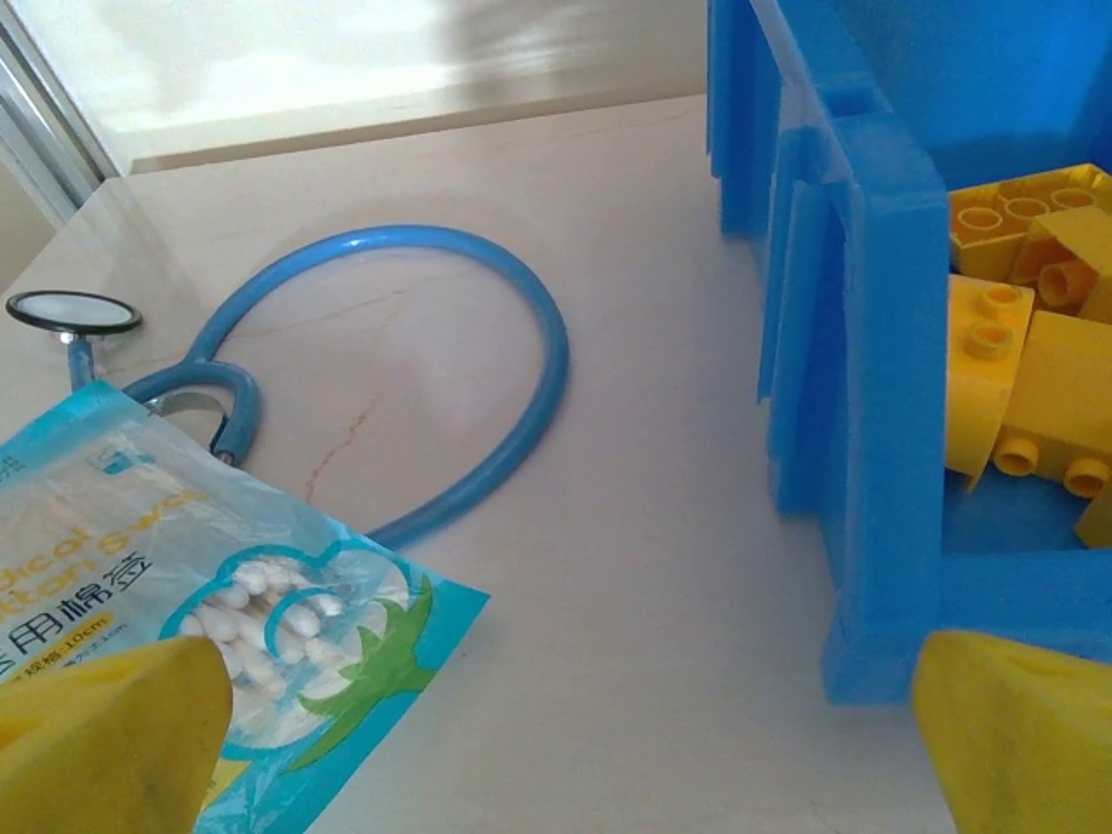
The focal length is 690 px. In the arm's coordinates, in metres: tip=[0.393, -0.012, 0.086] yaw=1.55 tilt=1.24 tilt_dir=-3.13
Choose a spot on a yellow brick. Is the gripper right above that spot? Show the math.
Yellow brick: pixel (991, 313)
Spot straight below the gripper: (607, 821)
Gap right in the picture ≈ 0.106 m
Gap up in the picture ≈ 0.097 m
Picture right, in the arm's axes = (cos(yaw), sin(yaw)) = (cos(1.55), sin(1.55)) = (0.021, 1.000)
Picture up, in the arm's axes = (-sin(yaw), cos(yaw)) = (-1.000, 0.021)
Move = gap right × picture right + gap up × picture up = 0.106 × (0.021, 1.000) + 0.097 × (-1.000, 0.021) = (-0.095, 0.108) m
Goal = tip + move = (0.393, -0.012) + (-0.095, 0.108) = (0.298, 0.096) m
Length of the move = √((-0.095)² + 0.108²) = 0.144 m
Lined up (within 0.02 m)? 0.144 ≥ 0.02, so no
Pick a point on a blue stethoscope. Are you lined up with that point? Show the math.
Blue stethoscope: pixel (82, 317)
Spot straight below the gripper: (607, 821)
Gap right in the picture ≈ -0.202 m
Gap up in the picture ≈ 0.181 m
Picture right, in the arm's axes = (cos(yaw), sin(yaw)) = (cos(1.55), sin(1.55)) = (0.021, 1.000)
Picture up, in the arm's axes = (-sin(yaw), cos(yaw)) = (-1.000, 0.021)
Move = gap right × picture right + gap up × picture up = -0.202 × (0.021, 1.000) + 0.181 × (-1.000, 0.021) = (-0.185, -0.198) m
Goal = tip + move = (0.393, -0.012) + (-0.185, -0.198) = (0.208, -0.210) m
Length of the move = √((-0.185)² + (-0.198)²) = 0.271 m
Lined up (within 0.02 m)? 0.271 ≥ 0.02, so no
